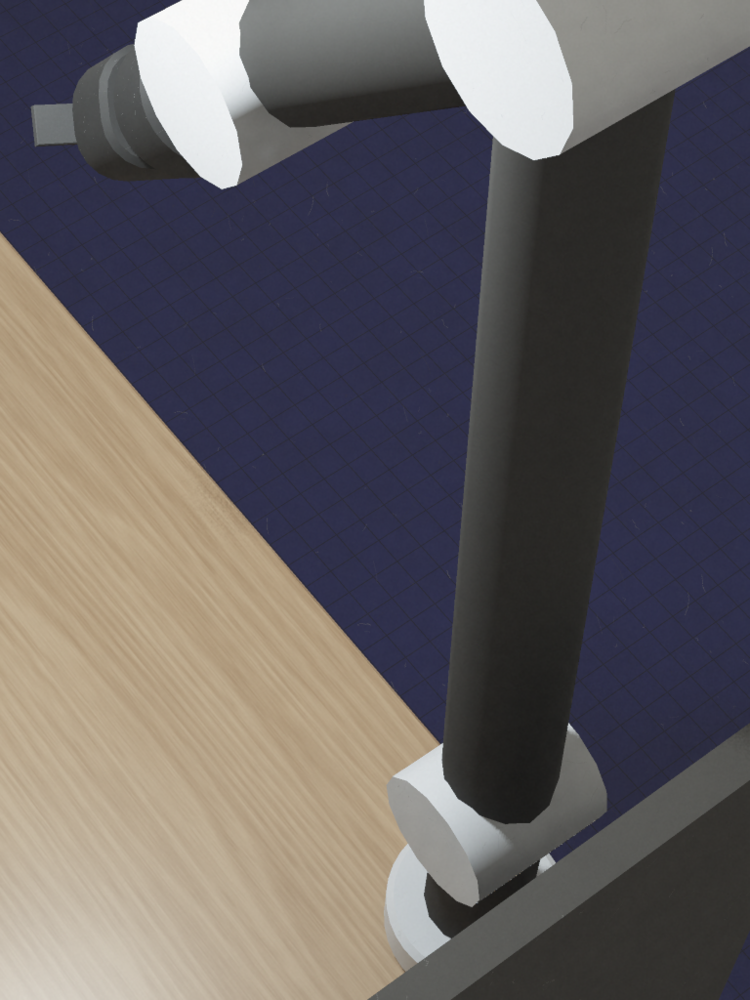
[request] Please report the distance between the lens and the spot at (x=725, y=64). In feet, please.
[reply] 9.9
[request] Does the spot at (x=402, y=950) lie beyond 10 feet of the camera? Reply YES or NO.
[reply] NO
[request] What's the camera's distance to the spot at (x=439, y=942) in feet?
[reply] 4.5
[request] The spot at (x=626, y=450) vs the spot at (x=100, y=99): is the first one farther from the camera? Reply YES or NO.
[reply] YES
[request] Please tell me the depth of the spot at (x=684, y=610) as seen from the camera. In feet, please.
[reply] 8.6
